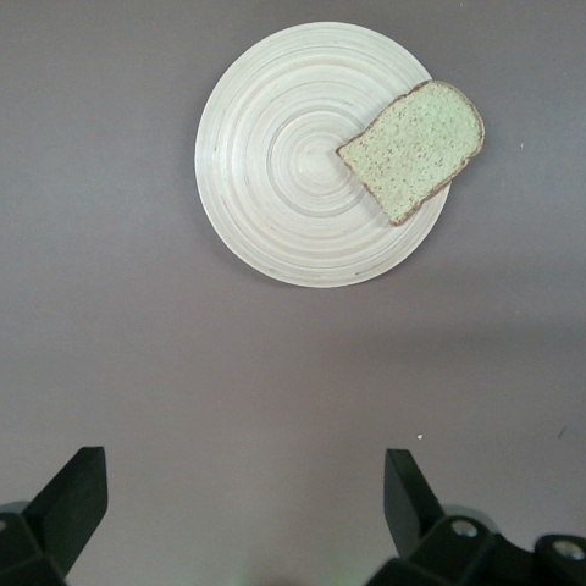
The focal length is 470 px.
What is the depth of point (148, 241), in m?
0.621
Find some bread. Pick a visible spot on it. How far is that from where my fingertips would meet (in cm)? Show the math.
Where the fingertips would meet: pixel (245, 477), depth ≈ 16.4 cm
Bread: pixel (421, 141), depth ≈ 53.0 cm
Forward = object depth - fingertip depth = 53.0 - 16.4 = 36.6 cm
Right of the fingertips ≈ 17.6 cm
Down from the fingertips ≈ -23.9 cm
Total distance = sqrt(forward^2 + right^2 + down^2) = sqrt(36.6^2 + 17.6^2 + (-23.9)^2) = 47.1 cm
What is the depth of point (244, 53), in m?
0.544
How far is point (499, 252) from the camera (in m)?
0.597
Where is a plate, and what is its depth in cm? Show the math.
Position in the image: (286, 204)
Opposite edges: (296, 25), (339, 284)
Apparent span = sqrt((339 - 296)^2 + (284 - 25)^2) = 263 px
Actual span ≈ 30.7 cm
Depth = focal length * actual span / apparent span = 470 * 30.7 / 263 = 54.9 cm
